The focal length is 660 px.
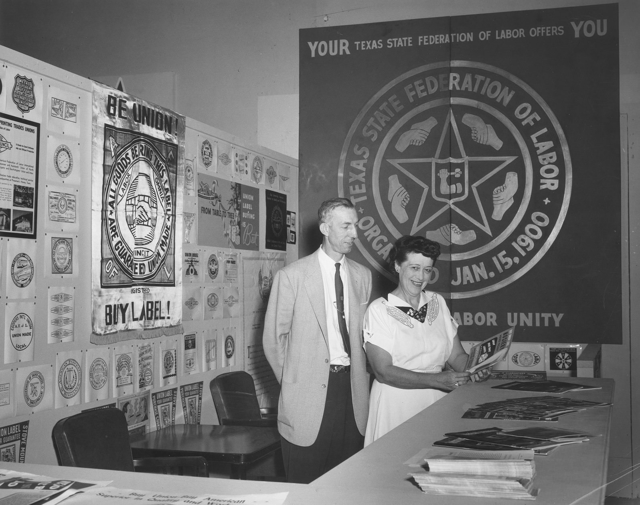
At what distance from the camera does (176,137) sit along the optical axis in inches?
141

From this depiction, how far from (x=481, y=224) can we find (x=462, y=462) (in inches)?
116

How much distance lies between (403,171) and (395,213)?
0.93ft

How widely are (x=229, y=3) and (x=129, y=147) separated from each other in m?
2.67

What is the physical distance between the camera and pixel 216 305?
3.98 meters

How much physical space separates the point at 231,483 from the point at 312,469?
5.14ft

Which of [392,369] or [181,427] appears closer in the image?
[392,369]

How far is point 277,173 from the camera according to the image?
482 centimetres

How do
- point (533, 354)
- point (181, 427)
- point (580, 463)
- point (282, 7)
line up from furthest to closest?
1. point (282, 7)
2. point (533, 354)
3. point (181, 427)
4. point (580, 463)

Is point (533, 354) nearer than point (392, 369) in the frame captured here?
No

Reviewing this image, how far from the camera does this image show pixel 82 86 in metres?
2.89

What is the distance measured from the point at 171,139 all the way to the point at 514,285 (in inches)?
90.4

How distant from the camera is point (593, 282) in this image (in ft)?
13.5

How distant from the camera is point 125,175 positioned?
3.13 m

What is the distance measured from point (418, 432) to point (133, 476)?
0.93m

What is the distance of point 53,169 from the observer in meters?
2.72

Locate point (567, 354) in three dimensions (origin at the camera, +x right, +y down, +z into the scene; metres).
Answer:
(1.54, 0.64, 4.15)

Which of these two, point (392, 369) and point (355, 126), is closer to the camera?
point (392, 369)

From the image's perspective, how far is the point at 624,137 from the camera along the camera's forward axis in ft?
15.1

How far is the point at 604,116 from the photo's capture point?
4137 millimetres

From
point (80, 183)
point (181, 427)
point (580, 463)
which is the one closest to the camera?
point (580, 463)

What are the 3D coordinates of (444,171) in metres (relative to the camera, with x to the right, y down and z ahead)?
(0.82, -0.54, 4.38)

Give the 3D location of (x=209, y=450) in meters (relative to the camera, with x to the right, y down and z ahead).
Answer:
(-0.50, 0.90, 3.02)
